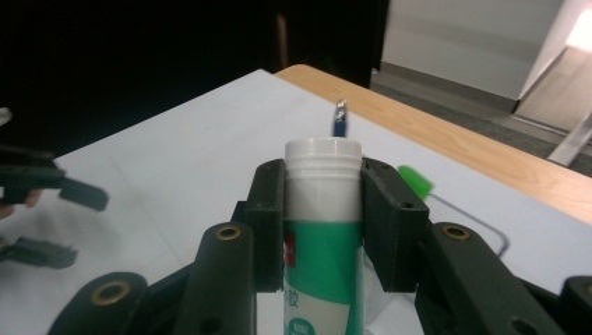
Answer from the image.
what is the distance from camera to point x=550, y=60 minus the distance to point x=510, y=165
[millimeters] Digits only. Answer: 1230
Which is the more faraway one, point x=307, y=87 or point x=582, y=119? Answer: point x=582, y=119
Estimate the distance between the camera and point x=416, y=141. [millimeters] Digits only. Answer: 418
Looking at this photo, what's the depth of point x=83, y=106, in millimeters? Digits only. Answer: 1005
dist point x=582, y=119 to point x=179, y=190, in millimeters? Digits only. Answer: 1759
